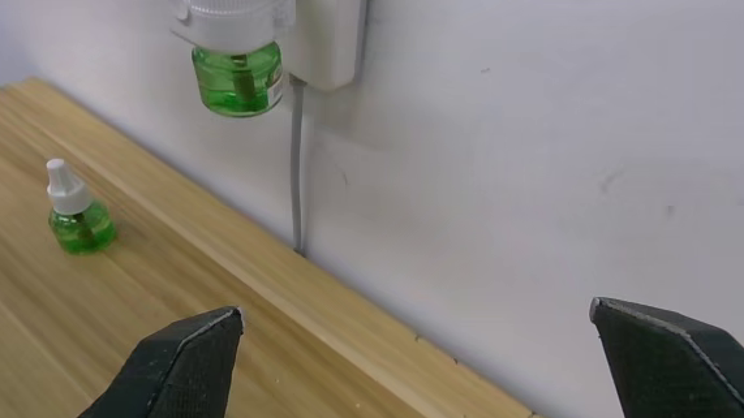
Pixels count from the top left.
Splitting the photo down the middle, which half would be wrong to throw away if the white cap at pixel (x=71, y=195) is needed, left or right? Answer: left
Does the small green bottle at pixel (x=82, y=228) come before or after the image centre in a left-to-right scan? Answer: before
